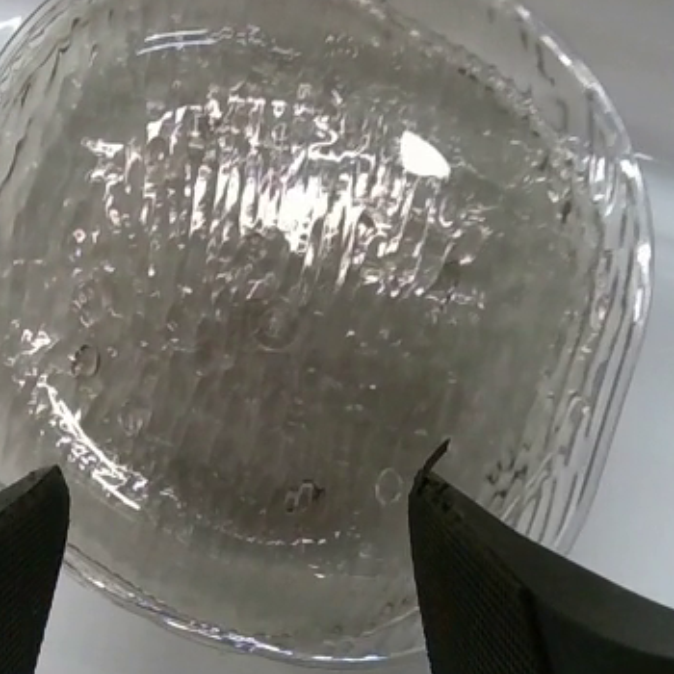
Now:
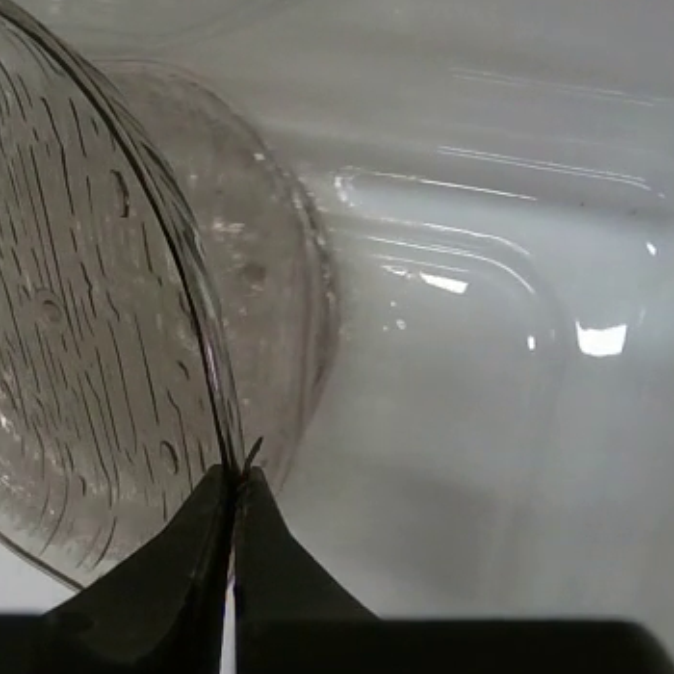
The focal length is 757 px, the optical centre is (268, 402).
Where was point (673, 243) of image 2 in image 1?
out of view
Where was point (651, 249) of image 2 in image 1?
out of view
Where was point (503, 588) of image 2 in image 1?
out of view
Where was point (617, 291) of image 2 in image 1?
out of view
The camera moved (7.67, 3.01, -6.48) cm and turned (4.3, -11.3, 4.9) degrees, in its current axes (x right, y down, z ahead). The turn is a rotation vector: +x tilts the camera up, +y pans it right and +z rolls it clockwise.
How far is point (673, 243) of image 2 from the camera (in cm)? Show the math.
Same point in image 1: out of view, so can't triangulate
Depth ~ 19.2 cm
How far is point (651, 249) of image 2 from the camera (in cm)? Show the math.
Same point in image 1: out of view, so can't triangulate
Depth ~ 19.4 cm
